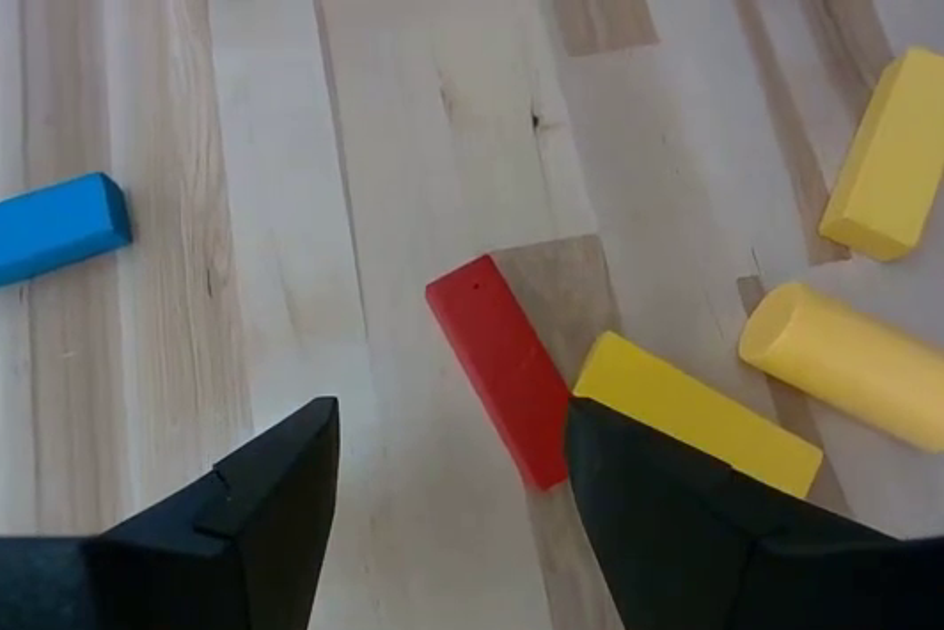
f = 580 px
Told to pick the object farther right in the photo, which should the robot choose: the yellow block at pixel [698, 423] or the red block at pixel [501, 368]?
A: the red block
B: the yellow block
B
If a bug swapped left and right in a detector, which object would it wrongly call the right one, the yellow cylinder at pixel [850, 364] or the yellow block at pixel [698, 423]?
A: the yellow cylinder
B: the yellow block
B
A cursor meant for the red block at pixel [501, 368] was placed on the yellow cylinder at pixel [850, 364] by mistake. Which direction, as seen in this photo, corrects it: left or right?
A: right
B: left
B
